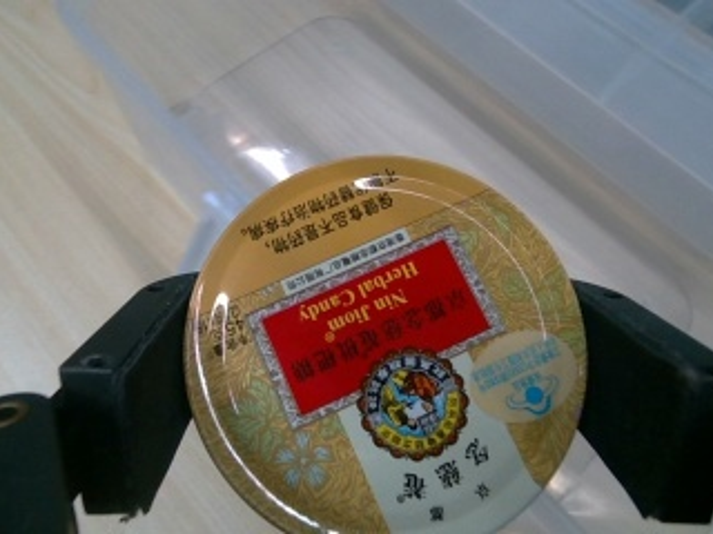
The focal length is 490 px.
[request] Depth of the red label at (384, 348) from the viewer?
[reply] 3.1 in
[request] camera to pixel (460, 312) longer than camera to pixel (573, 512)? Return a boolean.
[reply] false
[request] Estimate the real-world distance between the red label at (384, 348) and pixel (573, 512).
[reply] 8.3 in
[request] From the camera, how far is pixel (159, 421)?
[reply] 2.9 in
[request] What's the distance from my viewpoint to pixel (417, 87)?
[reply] 12.7 in
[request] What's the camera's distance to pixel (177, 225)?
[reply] 10.5 in
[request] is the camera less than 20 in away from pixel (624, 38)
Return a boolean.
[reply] true
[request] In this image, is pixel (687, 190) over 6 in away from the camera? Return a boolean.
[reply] true
